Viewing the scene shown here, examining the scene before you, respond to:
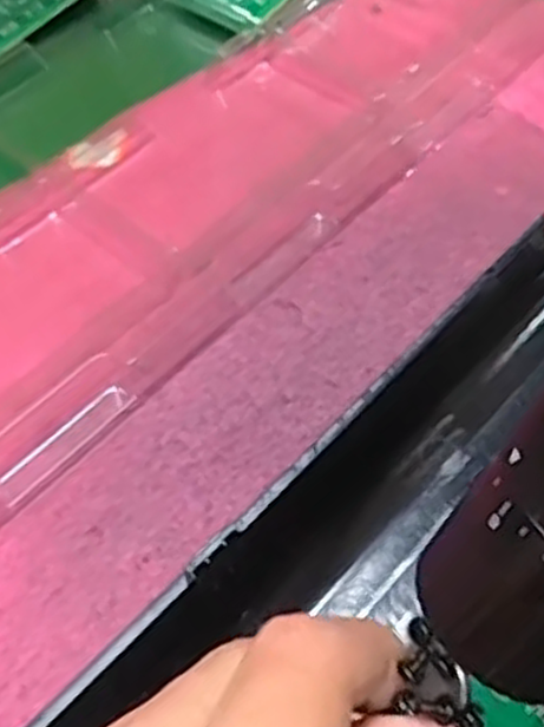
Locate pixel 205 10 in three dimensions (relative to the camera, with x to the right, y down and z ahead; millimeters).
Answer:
(-30, -161, 411)

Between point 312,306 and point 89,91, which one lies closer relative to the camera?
point 312,306

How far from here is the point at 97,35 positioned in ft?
1.340

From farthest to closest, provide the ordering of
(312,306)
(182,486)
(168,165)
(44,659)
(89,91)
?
(89,91) → (168,165) → (312,306) → (182,486) → (44,659)

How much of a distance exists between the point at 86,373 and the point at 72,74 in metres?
0.170

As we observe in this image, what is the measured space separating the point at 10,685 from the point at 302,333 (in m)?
0.140

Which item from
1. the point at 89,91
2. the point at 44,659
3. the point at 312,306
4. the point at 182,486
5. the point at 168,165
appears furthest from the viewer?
the point at 89,91

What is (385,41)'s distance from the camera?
395mm

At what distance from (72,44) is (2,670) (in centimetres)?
28.0

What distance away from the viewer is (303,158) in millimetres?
353

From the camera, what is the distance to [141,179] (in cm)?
34.6

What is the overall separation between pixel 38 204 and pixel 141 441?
0.112m

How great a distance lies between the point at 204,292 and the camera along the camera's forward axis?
312mm

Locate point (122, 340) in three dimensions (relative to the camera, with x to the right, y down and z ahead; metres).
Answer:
(-0.050, -0.008, 0.299)

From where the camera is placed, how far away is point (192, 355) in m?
0.299

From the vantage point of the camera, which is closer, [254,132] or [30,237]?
[30,237]

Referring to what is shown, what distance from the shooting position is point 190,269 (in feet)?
1.039

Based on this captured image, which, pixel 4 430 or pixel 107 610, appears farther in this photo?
pixel 4 430

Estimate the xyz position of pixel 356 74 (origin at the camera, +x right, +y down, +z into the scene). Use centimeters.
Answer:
(3.6, -12.1, 38.1)

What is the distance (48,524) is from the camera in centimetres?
26.3

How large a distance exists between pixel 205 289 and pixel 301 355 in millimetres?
41

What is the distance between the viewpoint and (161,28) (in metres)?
0.411
